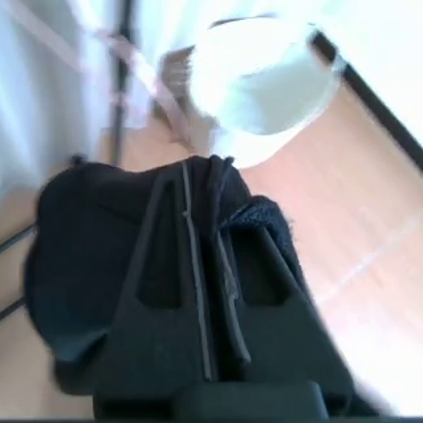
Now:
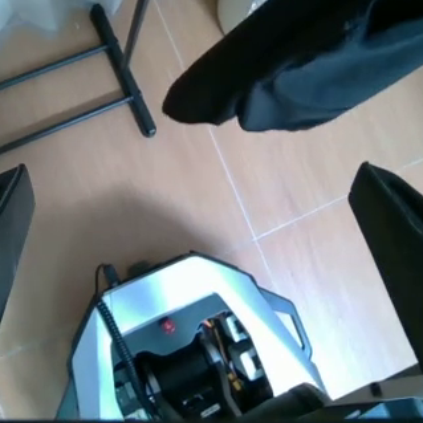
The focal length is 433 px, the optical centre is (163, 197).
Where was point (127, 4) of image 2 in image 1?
[104, 145]
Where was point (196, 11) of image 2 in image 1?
[167, 139]
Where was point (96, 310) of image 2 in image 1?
out of view
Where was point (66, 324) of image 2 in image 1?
out of view
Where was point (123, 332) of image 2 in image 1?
out of view
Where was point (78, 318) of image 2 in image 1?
out of view
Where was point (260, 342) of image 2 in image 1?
out of view
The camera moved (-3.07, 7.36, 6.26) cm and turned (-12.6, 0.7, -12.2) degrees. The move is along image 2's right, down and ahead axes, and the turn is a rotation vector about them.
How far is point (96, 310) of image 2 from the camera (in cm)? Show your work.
In image 1: out of view, so can't triangulate
Depth by eye ≈ 93.8 cm
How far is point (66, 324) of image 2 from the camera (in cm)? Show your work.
In image 1: out of view, so can't triangulate
Depth by eye ≈ 118.7 cm
